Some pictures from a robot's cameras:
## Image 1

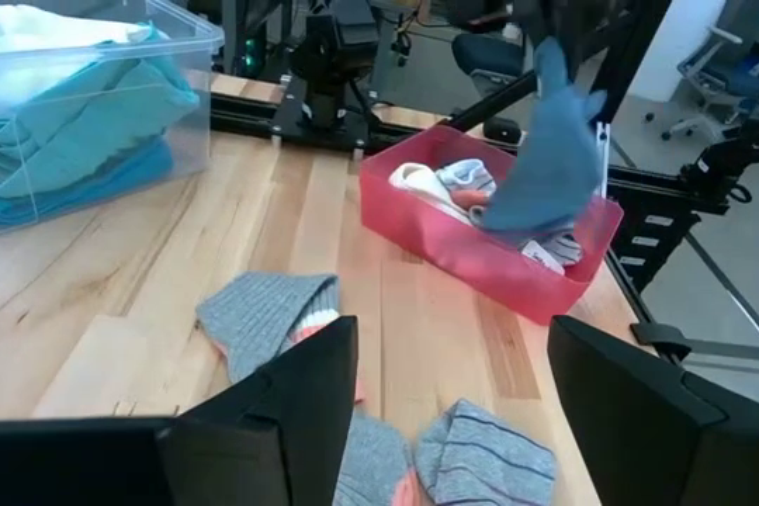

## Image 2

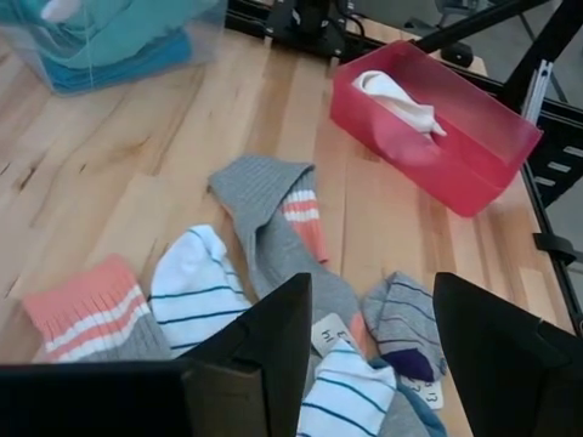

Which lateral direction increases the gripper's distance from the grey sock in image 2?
left
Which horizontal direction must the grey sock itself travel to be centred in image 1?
right
